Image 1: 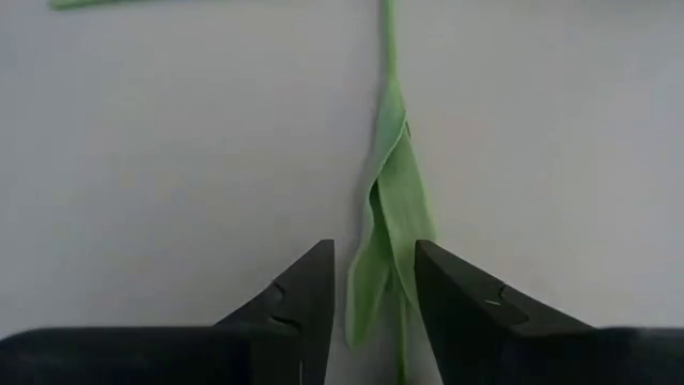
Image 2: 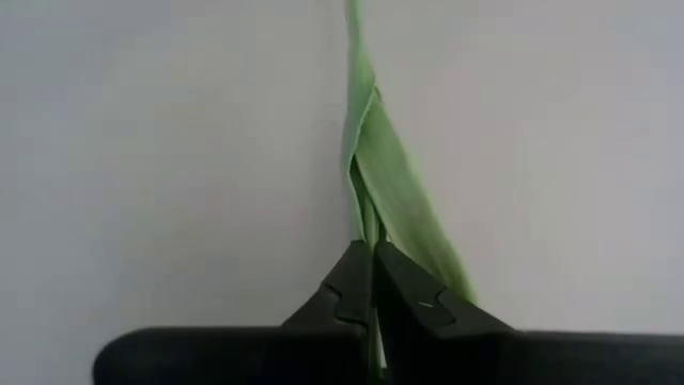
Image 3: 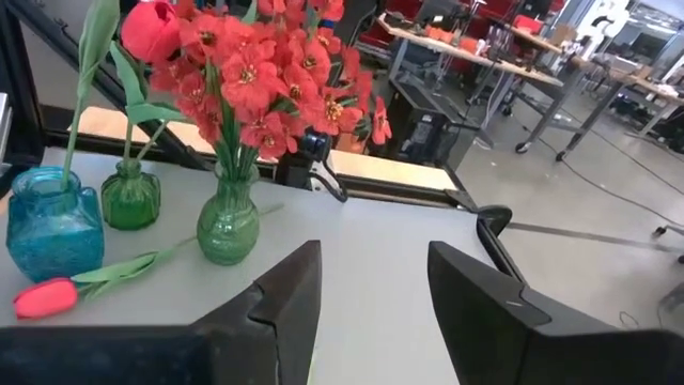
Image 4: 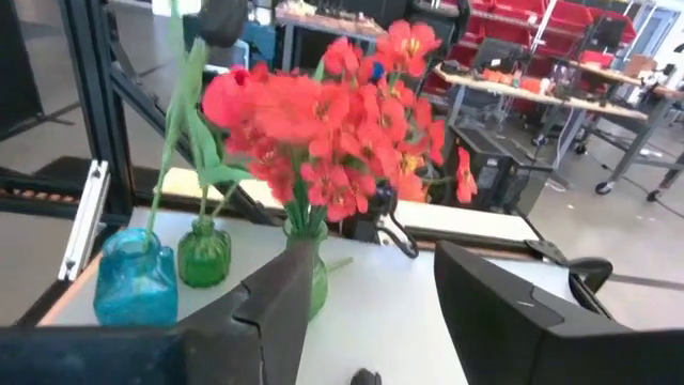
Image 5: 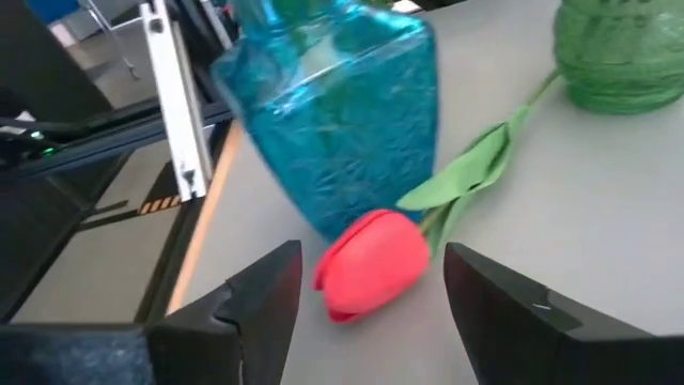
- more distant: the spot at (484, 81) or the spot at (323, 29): the spot at (484, 81)
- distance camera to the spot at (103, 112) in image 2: 15.4 centimetres
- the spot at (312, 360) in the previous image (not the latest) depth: 38.2 centimetres
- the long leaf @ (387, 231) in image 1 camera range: 12.6 centimetres
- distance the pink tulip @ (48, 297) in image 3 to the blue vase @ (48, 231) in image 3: 6.6 centimetres
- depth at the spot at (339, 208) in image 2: 15.3 centimetres
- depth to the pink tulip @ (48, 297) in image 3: 31.6 centimetres
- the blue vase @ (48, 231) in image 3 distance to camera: 30.1 centimetres
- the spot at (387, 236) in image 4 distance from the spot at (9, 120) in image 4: 282.0 centimetres
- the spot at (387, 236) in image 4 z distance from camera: 56.2 centimetres
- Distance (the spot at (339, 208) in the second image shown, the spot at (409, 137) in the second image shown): 4.7 centimetres
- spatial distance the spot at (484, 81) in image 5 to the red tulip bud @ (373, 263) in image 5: 17.7 centimetres
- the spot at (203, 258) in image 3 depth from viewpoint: 43.5 centimetres
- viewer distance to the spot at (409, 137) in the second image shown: 16.3 centimetres
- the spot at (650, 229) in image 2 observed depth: 16.5 centimetres
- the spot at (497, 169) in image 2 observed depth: 16.3 centimetres
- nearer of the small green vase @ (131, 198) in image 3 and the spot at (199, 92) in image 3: the spot at (199, 92) in image 3
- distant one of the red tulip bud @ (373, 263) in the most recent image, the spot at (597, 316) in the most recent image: the red tulip bud @ (373, 263) in the most recent image
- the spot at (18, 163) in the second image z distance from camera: 14.7 centimetres
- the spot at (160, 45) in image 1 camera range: 14.0 centimetres
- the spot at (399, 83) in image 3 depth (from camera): 236.4 centimetres
